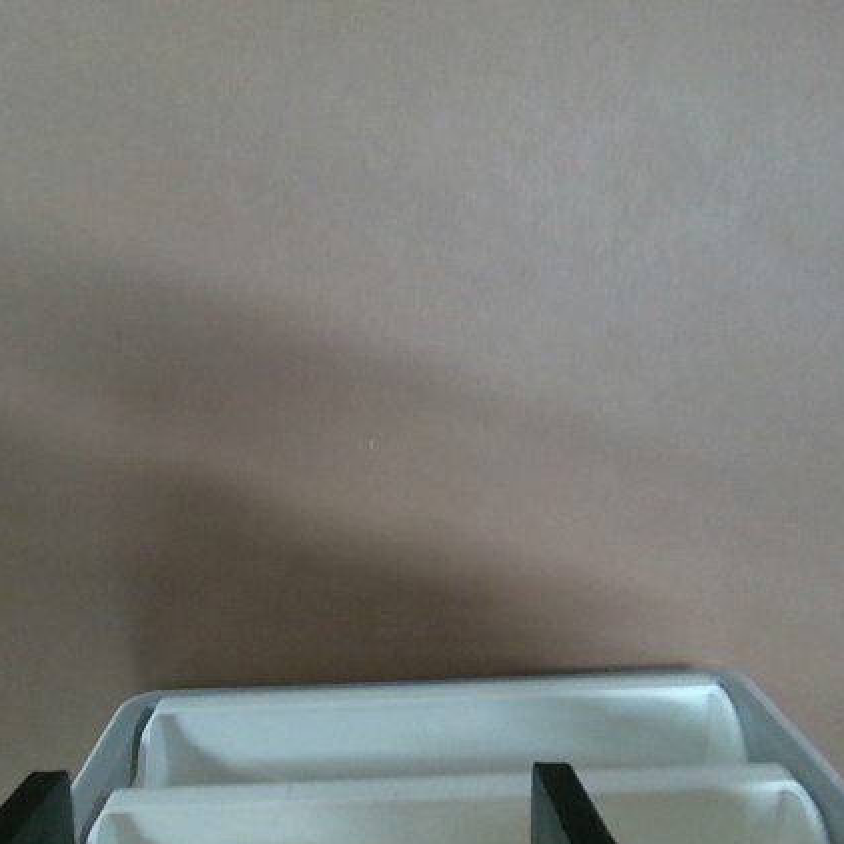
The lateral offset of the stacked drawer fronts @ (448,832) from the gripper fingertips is 4.4 cm right.
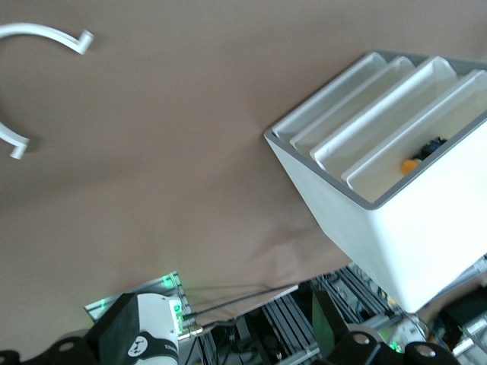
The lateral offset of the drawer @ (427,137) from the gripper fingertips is 27.3 cm right.
